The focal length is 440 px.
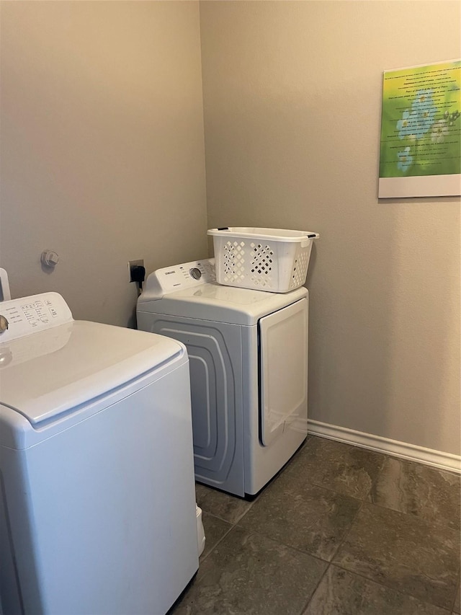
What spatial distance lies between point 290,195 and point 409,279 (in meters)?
0.69

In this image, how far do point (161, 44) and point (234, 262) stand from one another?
42.1 inches

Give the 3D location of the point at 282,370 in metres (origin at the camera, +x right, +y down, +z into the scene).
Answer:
(0.22, 0.27, 1.90)

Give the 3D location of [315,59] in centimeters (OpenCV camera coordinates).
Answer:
(39, -112, 199)

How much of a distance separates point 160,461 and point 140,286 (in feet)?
3.33

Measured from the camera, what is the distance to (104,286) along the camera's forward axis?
6.14ft

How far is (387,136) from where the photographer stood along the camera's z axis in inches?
73.7

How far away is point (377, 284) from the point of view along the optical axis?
2025 millimetres

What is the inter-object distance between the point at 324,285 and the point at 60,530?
5.23 feet

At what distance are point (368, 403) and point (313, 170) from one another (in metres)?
1.16

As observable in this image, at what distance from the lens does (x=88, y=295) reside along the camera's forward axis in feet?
5.94

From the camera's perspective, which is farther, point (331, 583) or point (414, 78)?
point (414, 78)

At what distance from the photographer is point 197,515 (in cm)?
148

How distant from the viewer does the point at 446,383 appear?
76.7 inches

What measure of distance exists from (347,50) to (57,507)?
201 cm

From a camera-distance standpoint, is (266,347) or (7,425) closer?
(7,425)

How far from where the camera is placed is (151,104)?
6.64 ft

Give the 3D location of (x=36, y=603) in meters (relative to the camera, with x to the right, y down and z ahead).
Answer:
(-0.41, 0.62, 0.93)

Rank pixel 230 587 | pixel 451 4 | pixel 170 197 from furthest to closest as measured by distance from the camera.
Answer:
pixel 170 197
pixel 451 4
pixel 230 587

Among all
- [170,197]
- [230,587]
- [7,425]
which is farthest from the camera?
[170,197]

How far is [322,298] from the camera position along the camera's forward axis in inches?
86.2

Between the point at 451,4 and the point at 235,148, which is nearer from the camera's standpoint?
the point at 451,4

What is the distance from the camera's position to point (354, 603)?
4.45ft
